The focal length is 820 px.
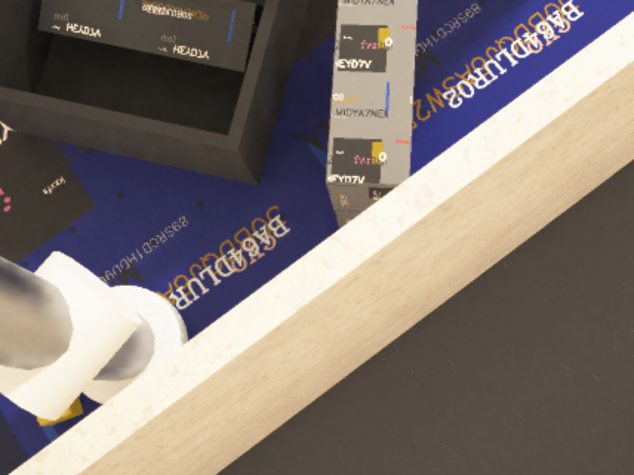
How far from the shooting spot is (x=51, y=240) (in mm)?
805

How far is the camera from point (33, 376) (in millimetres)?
561

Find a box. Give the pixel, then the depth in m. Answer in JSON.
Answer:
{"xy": [371, 88], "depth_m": 0.600}

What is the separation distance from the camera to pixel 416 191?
0.410 m

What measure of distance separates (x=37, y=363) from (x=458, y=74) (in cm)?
47.7

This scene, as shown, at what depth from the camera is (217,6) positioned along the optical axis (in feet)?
2.435

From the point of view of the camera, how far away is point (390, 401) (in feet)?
4.438

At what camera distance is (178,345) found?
743mm

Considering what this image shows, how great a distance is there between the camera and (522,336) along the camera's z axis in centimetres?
135.4

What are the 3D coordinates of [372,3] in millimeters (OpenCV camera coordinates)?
(42, -176, 612)

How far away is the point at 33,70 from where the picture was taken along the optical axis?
0.816m

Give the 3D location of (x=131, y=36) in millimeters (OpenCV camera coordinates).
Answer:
(-174, -188, 761)
